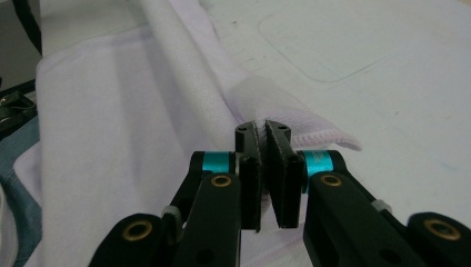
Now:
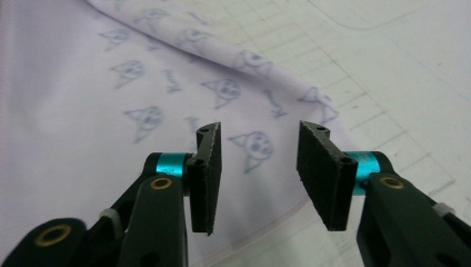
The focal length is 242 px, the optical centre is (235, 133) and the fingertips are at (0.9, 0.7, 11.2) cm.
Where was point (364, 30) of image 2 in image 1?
[332, 82]
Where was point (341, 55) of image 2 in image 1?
[310, 107]
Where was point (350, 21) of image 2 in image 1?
[319, 74]
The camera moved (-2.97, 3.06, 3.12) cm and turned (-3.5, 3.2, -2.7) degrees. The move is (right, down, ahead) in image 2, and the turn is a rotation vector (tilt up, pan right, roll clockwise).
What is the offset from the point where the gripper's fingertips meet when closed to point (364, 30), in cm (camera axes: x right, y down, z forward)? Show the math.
Match in image 1: (332, 82)
Lens distortion: small
Corrected for the turn = (332, 82) rotated by (3.5, -3.2, 2.7) degrees = (320, 72)
Disparity in x = 320 - 364 = -44 px
Pixels from centre = 320 - 235 = 85 px
Depth = (focal length · move right - pixels from centre · move ahead) / disparity = (242 · (-2.97) - 85 · 3.12) / (-44) = (-718.74 - 265.2) / (-44) = -983.94 / (-44) = 22.4 cm
Right of the camera ≈ 12.1 cm
Down from the camera ≈ -9.6 cm
Offset = (right, down, depth) - fingertips = (12.1, -9.6, 22.4) - (0.9, 0.7, 11.2) = (11.2, -10.3, 11.2) cm
Is that point where the fingertips would close? no
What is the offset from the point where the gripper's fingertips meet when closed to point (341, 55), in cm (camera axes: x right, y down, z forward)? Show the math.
Match in image 1: (310, 107)
Lens distortion: small
Corrected for the turn = (310, 107) rotated by (3.5, -3.2, 2.7) degrees = (297, 96)
Disparity in x = 297 - 341 = -44 px
Pixels from centre = 297 - 235 = 62 px
Depth = (focal length · move right - pixels from centre · move ahead) / disparity = (242 · (-2.97) - 62 · 3.12) / (-44) = (-718.74 - 193.44) / (-44) = -912.18 / (-44) = 20.7 cm
Right of the camera = (x - centre x) · depth / focal length = (341 - 235) · 20.7 / 242 = 9.1 cm
Down from the camera = (y - centre y) · depth / focal length = (55 - 133) · 20.7 / 242 = -6.7 cm
Offset = (right, down, depth) - fingertips = (9.1, -6.7, 20.7) - (0.9, 0.7, 11.2) = (8.2, -7.4, 9.5) cm
Is that point where the fingertips would close? no
